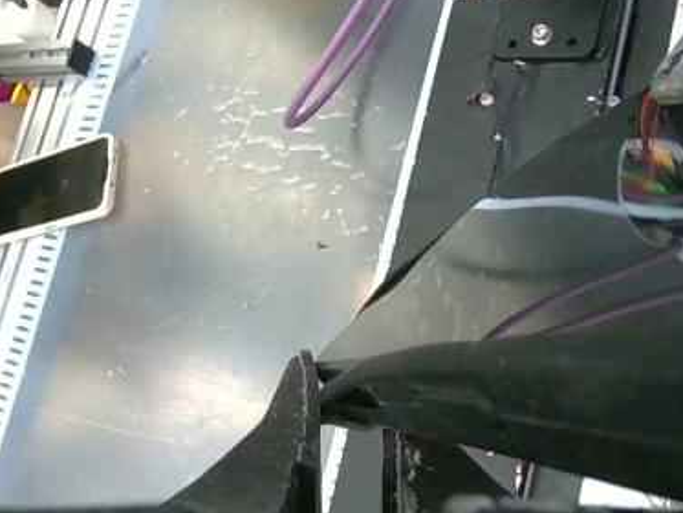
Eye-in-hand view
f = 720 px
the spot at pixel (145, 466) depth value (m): 0.552
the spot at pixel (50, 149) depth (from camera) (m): 0.721
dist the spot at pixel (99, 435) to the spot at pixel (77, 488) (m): 0.047
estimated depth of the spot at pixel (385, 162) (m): 0.520
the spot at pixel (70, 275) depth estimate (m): 0.655
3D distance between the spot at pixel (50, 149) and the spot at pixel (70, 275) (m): 0.146
